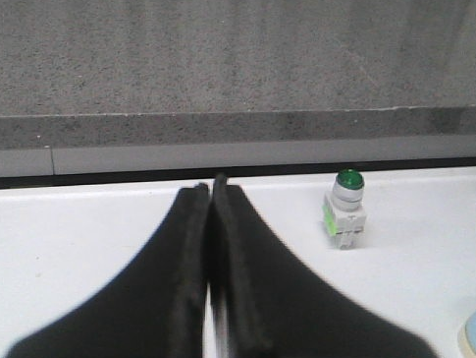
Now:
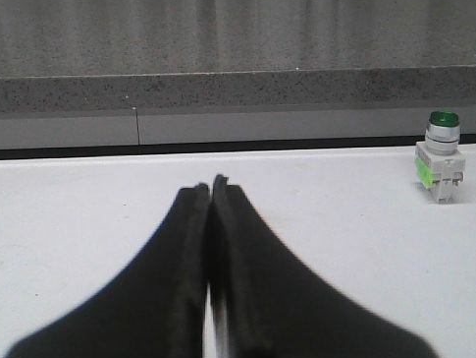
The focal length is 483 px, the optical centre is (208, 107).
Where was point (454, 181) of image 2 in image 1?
[355, 232]
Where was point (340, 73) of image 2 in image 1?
[259, 115]
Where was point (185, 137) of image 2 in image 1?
[103, 169]
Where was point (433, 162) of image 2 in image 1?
[337, 218]
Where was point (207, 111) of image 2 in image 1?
[125, 148]
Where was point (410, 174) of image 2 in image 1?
[318, 215]
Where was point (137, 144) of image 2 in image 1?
[49, 174]
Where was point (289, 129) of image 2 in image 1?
[208, 161]
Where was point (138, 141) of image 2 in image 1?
[51, 171]
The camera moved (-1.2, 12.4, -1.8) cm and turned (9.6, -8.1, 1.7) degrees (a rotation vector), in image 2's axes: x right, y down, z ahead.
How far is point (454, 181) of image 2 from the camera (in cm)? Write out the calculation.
In image 1: (355, 232)
Lens distortion: small
Corrected for the turn = (355, 232) rotated by (-9.6, 8.1, -1.7) degrees = (451, 328)
Parallax in y = 328 − 181 = 147 px
Pixels from centre = 328 − 107 = 221 px
Depth = (focal length × move down − pixels from centre × move ahead) ÷ parallax = (483 × 12.4 − 221 × (-1.8)) ÷ 147 = (5989.2 − (-397.8)) ÷ 147 = 6387 ÷ 147 = 43.4 cm
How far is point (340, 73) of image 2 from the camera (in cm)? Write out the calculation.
In image 1: (259, 115)
Lens distortion: small
Corrected for the turn = (259, 115) rotated by (-9.6, 8.1, -1.7) degrees = (333, 196)
Parallax in y = 196 − 73 = 123 px
Pixels from centre = 196 − 107 = 89 px
Depth = (focal length × move down − pixels from centre × move ahead) ÷ parallax = (483 × 12.4 − 89 × (-1.8)) ÷ 123 = (5989.2 − (-160.2)) ÷ 123 = 6149.4 ÷ 123 = 50.0 cm
